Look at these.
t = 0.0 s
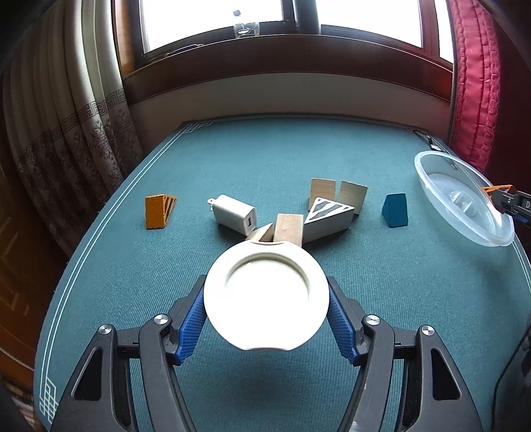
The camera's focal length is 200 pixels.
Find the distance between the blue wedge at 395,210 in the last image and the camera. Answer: Depth: 20.1 centimetres.
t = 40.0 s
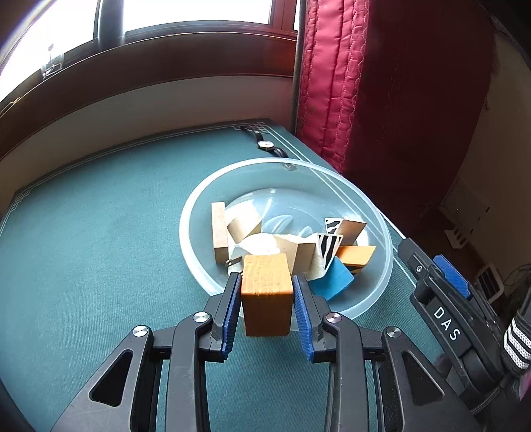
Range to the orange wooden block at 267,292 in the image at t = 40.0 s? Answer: The camera is 10.3 centimetres from the orange wooden block at 267,292 in the image at t = 40.0 s.
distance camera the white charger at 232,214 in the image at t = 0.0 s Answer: I'd say 19.8 centimetres.
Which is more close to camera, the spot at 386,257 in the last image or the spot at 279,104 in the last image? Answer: That's the spot at 386,257 in the last image.
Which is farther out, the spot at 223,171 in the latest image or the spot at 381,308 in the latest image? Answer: It's the spot at 223,171 in the latest image.
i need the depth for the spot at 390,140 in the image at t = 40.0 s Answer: Its depth is about 32.8 centimetres.
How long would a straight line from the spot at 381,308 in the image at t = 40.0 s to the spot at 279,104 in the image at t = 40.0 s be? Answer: It's about 51.2 centimetres.
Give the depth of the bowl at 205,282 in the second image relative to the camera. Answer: Somewhere near 14.6 centimetres.
